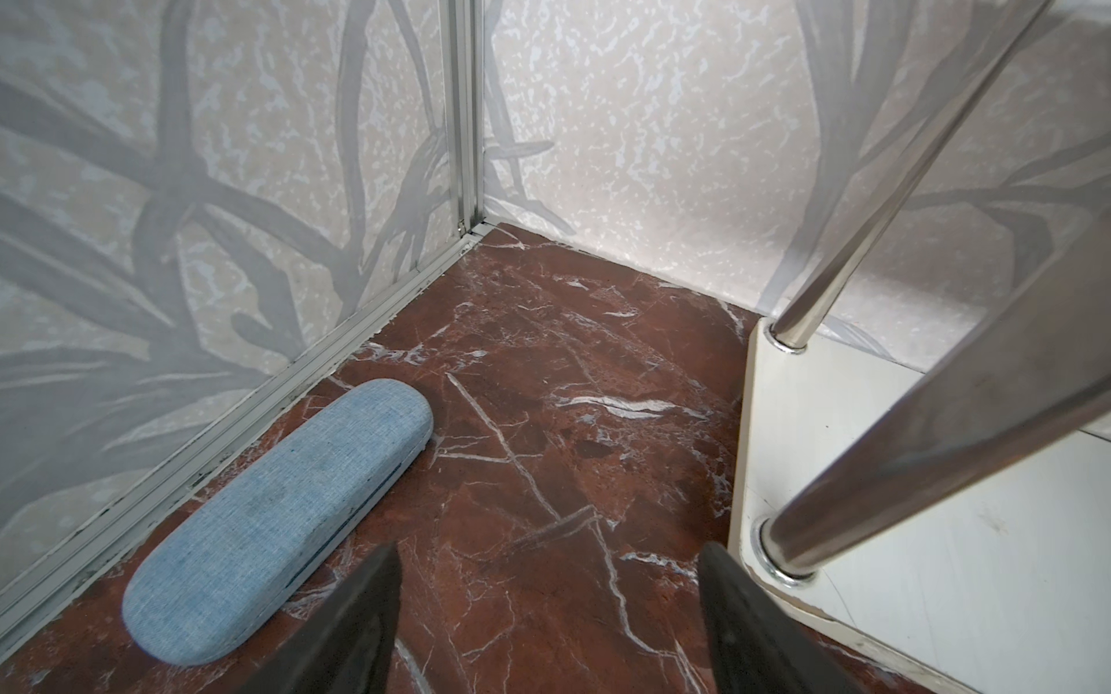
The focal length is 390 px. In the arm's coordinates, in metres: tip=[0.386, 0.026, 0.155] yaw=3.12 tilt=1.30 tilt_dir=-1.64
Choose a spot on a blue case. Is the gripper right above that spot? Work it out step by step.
Blue case: pixel (237, 557)
Spot straight below the gripper: (508, 688)
Gap right in the picture ≈ -0.133 m
Gap up in the picture ≈ 0.039 m
Picture right, in the arm's axes = (cos(yaw), sin(yaw)) = (cos(3.12), sin(3.12)) = (-1.000, 0.022)
Picture up, in the arm's axes = (-sin(yaw), cos(yaw)) = (-0.022, -1.000)
Move = gap right × picture right + gap up × picture up = -0.133 × (-1.000, 0.022) + 0.039 × (-0.022, -1.000) = (0.132, -0.042) m
Goal = tip + move = (0.386, 0.026) + (0.132, -0.042) = (0.518, -0.016) m
Length of the move = √(0.132² + (-0.042)²) = 0.139 m
Lined up (within 0.02 m)? 0.139 ≥ 0.02, so no
